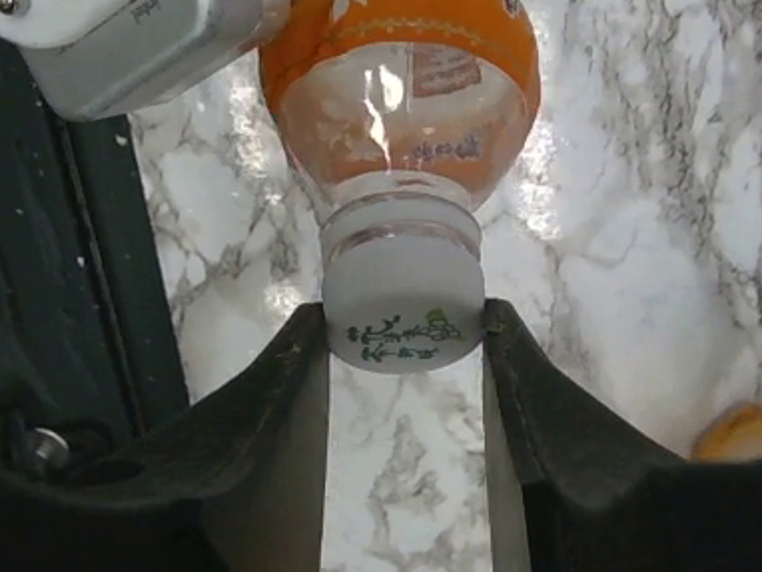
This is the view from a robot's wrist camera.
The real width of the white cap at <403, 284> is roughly 0.029 m.
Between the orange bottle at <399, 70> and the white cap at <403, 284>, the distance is 0.044 m.
